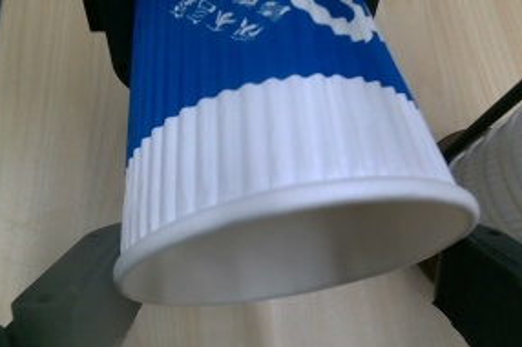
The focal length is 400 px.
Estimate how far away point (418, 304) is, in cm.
19.7
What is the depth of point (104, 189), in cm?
19.7
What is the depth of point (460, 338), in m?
0.193
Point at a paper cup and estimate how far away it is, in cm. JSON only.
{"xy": [292, 194], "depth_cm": 5.2}
